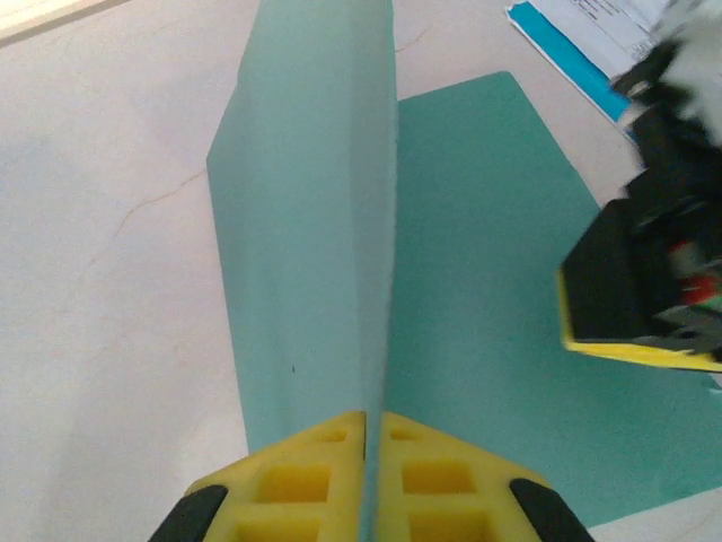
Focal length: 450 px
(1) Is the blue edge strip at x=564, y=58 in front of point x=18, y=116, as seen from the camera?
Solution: Yes
